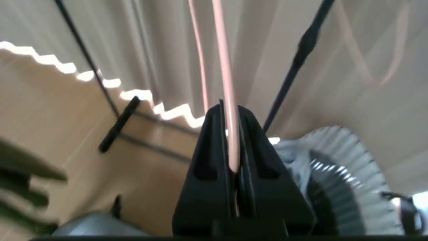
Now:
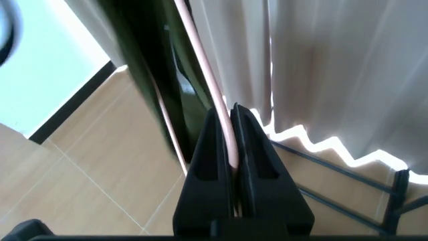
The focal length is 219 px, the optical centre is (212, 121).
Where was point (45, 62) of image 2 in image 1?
out of view
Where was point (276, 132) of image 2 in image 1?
[165, 110]
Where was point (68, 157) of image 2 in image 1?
out of view
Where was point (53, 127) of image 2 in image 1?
out of view
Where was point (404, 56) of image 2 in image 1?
[234, 41]
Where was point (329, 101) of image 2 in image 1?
[197, 78]
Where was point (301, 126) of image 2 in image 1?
[186, 104]
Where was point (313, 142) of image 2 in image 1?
[195, 116]
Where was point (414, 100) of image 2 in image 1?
[249, 76]
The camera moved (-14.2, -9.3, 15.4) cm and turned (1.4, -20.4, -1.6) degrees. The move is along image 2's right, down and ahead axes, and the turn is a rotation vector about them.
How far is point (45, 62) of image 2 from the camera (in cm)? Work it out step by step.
Same point in image 1: out of view, so can't triangulate
Estimated depth ≈ 131.7 cm
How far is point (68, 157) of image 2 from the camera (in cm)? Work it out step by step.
Same point in image 1: out of view, so can't triangulate
Estimated depth ≈ 135.3 cm
